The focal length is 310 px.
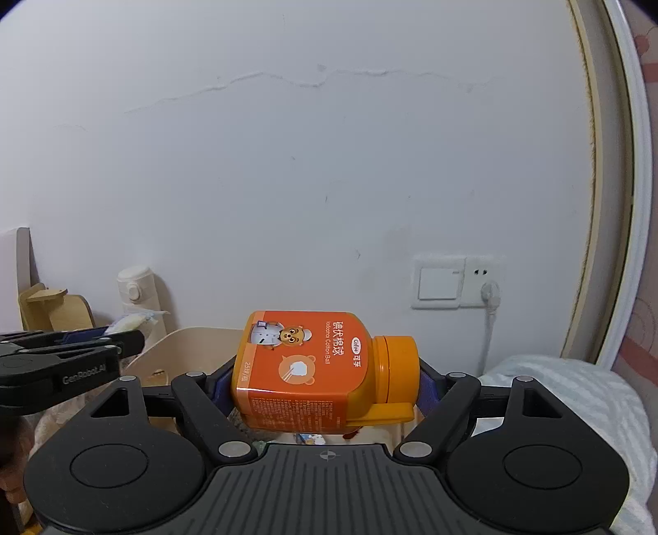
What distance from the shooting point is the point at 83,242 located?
43.9 cm

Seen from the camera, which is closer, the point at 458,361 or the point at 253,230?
the point at 253,230

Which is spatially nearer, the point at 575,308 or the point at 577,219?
the point at 577,219

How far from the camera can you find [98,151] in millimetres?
383

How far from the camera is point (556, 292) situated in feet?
1.626

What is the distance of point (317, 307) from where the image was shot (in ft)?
1.625

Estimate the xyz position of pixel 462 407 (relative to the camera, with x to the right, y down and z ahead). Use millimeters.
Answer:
(37, 33, 74)

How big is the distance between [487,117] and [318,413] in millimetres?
494

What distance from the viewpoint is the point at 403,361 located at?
0.116 meters

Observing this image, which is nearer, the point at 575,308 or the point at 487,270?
the point at 487,270

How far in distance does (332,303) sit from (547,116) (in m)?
0.517

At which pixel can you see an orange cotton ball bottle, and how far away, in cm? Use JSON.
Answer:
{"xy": [304, 366], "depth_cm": 10.9}

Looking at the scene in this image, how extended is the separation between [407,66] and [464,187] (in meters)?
0.208

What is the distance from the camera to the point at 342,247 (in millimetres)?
461

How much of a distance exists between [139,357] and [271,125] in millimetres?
356

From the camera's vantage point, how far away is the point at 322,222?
1.463 feet

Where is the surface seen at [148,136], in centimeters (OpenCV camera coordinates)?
(-28.8, -24.4, 38.4)

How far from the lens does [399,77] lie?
0.367 meters
